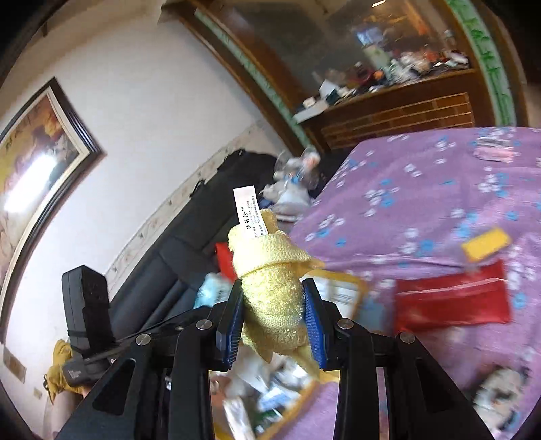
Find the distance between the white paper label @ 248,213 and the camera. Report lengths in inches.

About 5 inches.

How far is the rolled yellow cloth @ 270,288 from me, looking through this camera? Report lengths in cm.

Somewhere near 10 centimetres.

